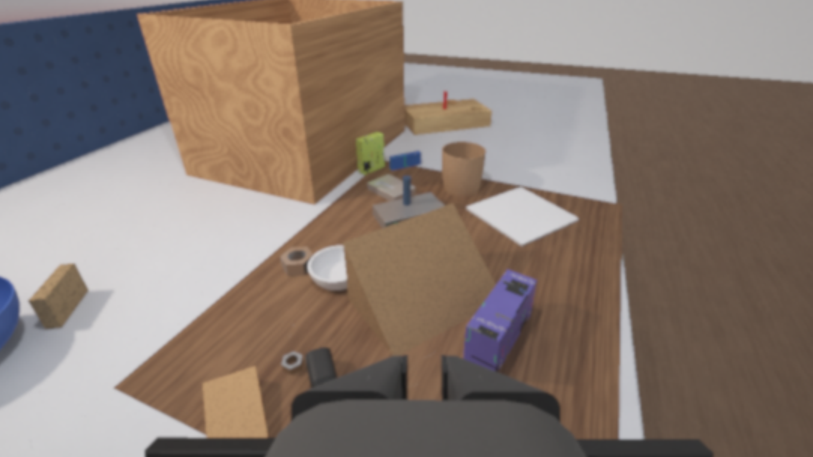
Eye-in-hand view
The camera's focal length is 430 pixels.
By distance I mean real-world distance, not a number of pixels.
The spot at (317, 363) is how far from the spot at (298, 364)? 2.5 centimetres
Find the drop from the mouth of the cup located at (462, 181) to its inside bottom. 6.0 centimetres
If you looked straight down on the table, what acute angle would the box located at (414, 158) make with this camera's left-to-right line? 25 deg
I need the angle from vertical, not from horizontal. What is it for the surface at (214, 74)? 0 deg
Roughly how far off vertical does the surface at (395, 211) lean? 89 deg
